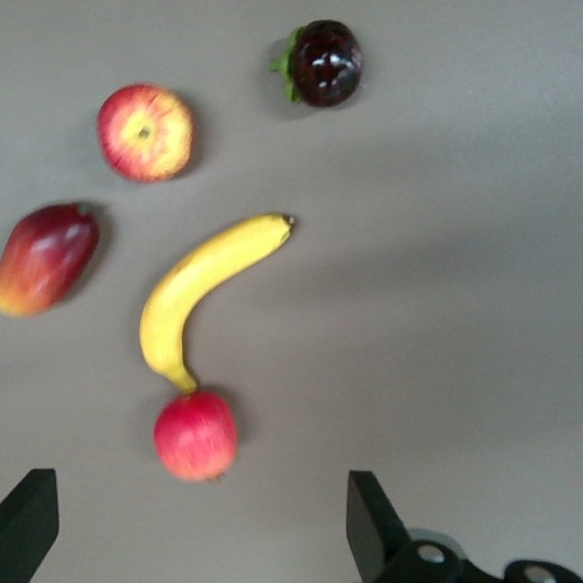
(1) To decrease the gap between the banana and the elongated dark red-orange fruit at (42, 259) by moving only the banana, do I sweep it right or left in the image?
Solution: left
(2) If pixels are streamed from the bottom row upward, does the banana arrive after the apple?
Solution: no
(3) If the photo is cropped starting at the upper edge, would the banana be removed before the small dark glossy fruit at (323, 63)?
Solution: no
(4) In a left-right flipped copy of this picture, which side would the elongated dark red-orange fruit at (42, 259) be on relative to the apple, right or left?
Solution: right
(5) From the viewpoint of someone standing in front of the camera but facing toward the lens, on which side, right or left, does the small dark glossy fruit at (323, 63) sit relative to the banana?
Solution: left
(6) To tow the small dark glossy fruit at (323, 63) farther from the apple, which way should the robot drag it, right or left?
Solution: right
